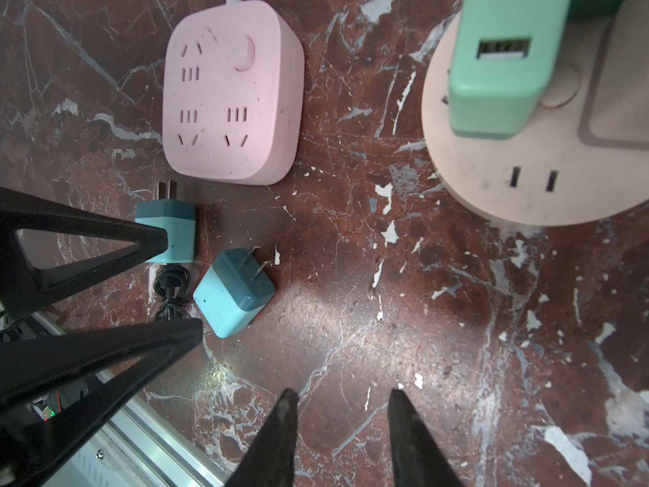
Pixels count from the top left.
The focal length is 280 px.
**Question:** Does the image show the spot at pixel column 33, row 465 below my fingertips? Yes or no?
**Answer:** Yes.

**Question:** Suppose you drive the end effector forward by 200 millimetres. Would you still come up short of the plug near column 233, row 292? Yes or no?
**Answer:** no

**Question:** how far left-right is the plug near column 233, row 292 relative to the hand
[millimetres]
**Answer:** Just about 67 millimetres left.

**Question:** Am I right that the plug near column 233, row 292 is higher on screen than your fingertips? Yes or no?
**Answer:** Yes.

